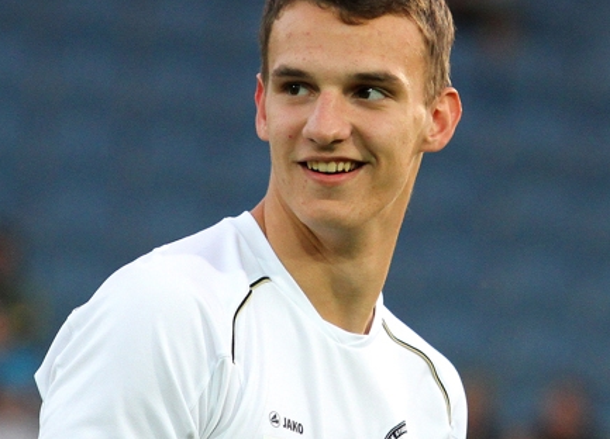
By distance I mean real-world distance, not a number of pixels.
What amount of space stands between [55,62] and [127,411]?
52.9 feet

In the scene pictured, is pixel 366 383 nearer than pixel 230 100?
Yes

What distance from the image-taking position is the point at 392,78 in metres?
4.65

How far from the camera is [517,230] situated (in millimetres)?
20334

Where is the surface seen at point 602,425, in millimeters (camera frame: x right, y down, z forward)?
(1961, 1362, 18392)

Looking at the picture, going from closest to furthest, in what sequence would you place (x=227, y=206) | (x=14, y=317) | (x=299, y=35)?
1. (x=299, y=35)
2. (x=14, y=317)
3. (x=227, y=206)

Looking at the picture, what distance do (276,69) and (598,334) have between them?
15.2 meters

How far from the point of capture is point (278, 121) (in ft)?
15.4

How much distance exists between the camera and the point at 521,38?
21.4 metres

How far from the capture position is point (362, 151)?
4.70 metres

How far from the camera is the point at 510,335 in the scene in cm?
1930

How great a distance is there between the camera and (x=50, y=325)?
17.3 metres

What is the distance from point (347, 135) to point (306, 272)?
0.47 metres

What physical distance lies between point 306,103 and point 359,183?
20 cm

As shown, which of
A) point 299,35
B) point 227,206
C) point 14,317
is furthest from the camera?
point 227,206

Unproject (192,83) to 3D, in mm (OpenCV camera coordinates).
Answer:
(-832, -1004, 20562)

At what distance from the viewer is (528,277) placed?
1994 cm

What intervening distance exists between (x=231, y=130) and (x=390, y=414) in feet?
50.2

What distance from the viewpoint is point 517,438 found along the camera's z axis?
15.8 m

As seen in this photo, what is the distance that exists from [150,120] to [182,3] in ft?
4.22

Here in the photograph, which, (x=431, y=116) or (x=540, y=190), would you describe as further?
(x=540, y=190)

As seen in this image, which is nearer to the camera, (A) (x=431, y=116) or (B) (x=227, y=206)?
(A) (x=431, y=116)

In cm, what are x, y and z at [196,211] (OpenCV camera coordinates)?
(-76, -5, 1951)
